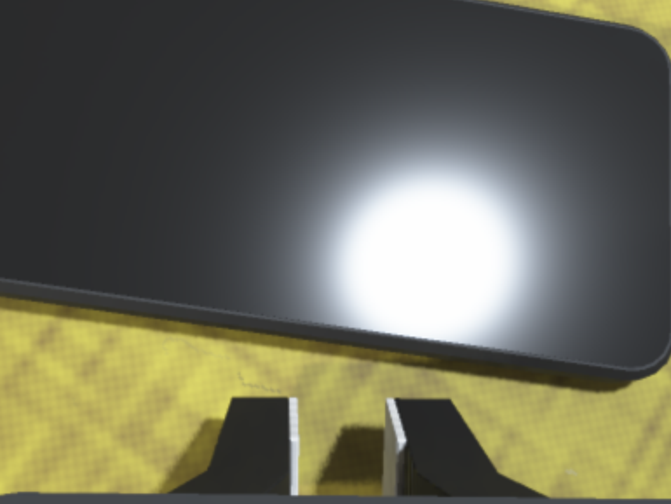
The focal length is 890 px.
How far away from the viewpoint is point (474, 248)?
0.511 feet

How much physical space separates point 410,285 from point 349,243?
0.01 meters

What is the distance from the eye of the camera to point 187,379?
0.15m

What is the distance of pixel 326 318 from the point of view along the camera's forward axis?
14.8 centimetres

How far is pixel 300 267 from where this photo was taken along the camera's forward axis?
0.15 metres

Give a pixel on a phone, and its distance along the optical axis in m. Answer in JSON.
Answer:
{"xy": [274, 152], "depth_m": 0.153}

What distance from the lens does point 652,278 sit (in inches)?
6.32

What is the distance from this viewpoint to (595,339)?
0.16 meters

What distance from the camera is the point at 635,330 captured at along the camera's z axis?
158mm

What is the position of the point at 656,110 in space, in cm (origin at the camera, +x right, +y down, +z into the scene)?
(5.9, -2.6, 16.9)

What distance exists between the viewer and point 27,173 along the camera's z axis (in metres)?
0.14

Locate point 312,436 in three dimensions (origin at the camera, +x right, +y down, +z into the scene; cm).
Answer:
(-0.4, 3.1, 15.1)
